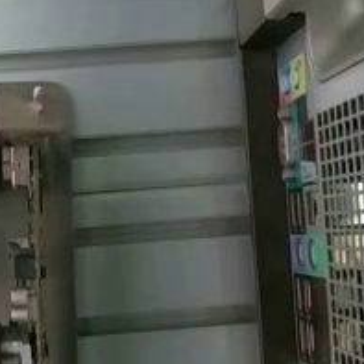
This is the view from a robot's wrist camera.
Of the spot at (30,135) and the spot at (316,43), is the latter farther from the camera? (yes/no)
yes
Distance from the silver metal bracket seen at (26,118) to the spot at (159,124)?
0.137 meters
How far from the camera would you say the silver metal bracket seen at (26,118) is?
0.196 meters
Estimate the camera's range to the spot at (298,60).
0.295 meters
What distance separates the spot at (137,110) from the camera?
0.328 meters
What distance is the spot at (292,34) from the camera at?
0.300 meters
